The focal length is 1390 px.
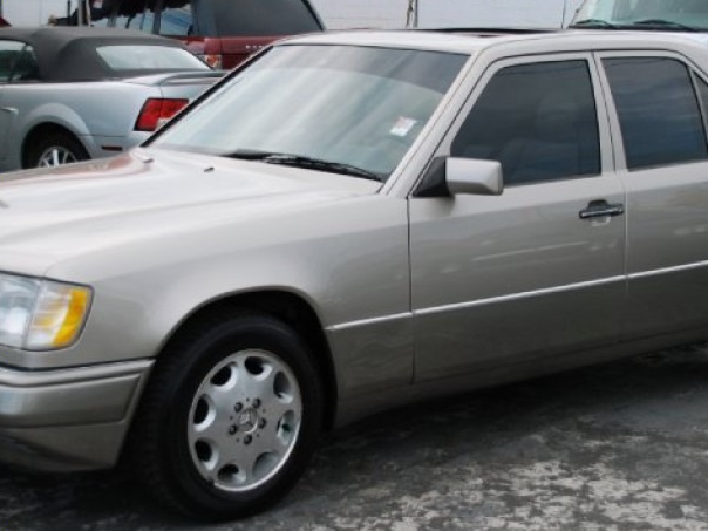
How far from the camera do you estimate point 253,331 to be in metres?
4.26

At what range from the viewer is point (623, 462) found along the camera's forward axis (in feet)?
16.5

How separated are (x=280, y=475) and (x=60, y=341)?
34.7 inches

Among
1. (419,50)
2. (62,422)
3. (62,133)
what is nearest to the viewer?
(62,422)

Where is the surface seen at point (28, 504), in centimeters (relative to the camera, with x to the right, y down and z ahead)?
(-105, 77, 452)

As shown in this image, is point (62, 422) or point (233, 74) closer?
point (62, 422)

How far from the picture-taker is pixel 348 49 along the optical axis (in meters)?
5.43

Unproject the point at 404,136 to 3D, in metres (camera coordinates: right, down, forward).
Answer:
(0.18, -0.45, 4.89)

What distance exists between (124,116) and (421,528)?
5.81 metres

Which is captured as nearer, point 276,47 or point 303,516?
point 303,516

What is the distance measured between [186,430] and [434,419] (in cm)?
154

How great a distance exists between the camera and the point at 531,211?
196 inches

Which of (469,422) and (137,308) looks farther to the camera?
(469,422)

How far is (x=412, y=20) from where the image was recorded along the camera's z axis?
855 inches

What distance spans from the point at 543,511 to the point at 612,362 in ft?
5.28

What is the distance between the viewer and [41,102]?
32.8 feet

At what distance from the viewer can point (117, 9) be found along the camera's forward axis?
13373mm

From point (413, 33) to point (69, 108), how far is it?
4.94m

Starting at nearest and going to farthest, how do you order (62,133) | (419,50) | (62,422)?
(62,422) < (419,50) < (62,133)

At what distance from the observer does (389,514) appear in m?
4.48

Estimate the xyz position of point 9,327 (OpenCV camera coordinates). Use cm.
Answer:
(-99, 18, 401)

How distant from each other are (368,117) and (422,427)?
1225 mm

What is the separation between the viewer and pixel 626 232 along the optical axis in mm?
5265
